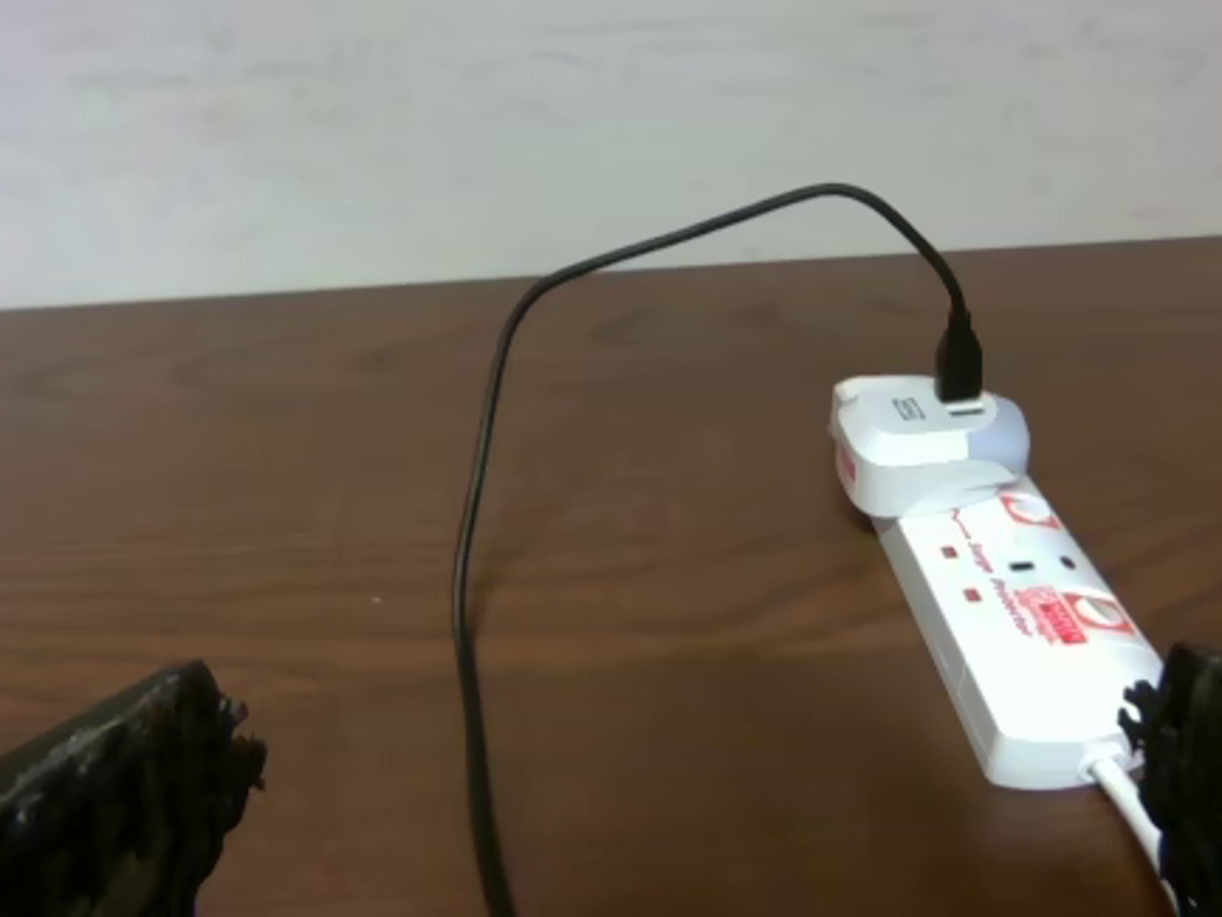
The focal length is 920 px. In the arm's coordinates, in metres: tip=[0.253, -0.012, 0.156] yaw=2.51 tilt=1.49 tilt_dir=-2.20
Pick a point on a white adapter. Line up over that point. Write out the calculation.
White adapter: pixel (918, 438)
Where the gripper would land: below the image
Gap right in the image ≈ 0.083 m
Gap up in the image ≈ 0.220 m
Image right, in the arm's axes = (cos(yaw), sin(yaw)) = (cos(2.51), sin(2.51)) = (-0.807, 0.590)
Image up, in the arm's axes = (-sin(yaw), cos(yaw)) = (-0.590, -0.807)
Move = gap right × image right + gap up × image up = 0.083 × (-0.807, 0.590) + 0.220 × (-0.590, -0.807) = (-0.197, -0.129) m
Target = tip + move = (0.253, -0.012) + (-0.197, -0.129) = (0.056, -0.141) m
Distance to move = √((-0.197)² + (-0.129)²) = 0.235 m
Already lined up (within 0.02 m)? 0.235 ≥ 0.02, so no
